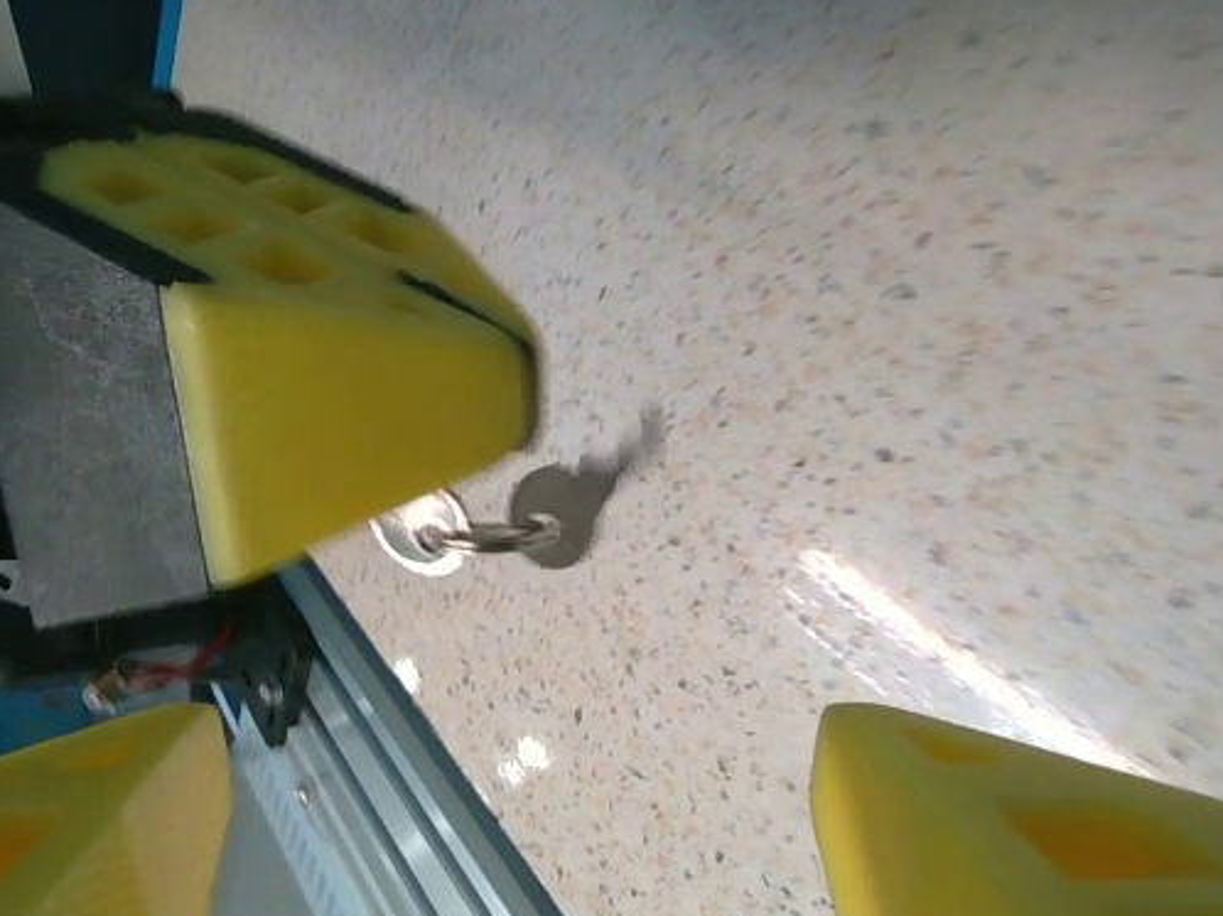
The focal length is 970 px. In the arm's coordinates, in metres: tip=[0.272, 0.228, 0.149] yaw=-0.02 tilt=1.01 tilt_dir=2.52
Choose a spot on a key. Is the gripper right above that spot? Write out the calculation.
Key: pixel (548, 512)
Going straight down, the gripper lands at: (1121, 591)
Gap right in the image: about -0.169 m
Gap up in the image: about 0.005 m
Image right, in the arm's axes = (cos(yaw), sin(yaw)) = (cos(-0.02), sin(-0.02)) = (1.000, -0.020)
Image up, in the arm's axes = (-sin(yaw), cos(yaw)) = (0.020, 1.000)
Move = gap right * image right + gap up * image up = -0.169 * (1.000, -0.020) + 0.005 * (0.020, 1.000) = (-0.169, 0.008) m
Target = tip + move = (0.272, 0.228) + (-0.169, 0.008) = (0.103, 0.236) m
Distance to move = sqrt((-0.169)^2 + 0.008^2) = 0.169 m
Lined up (within 0.02 m)? 0.169 >= 0.02, so no
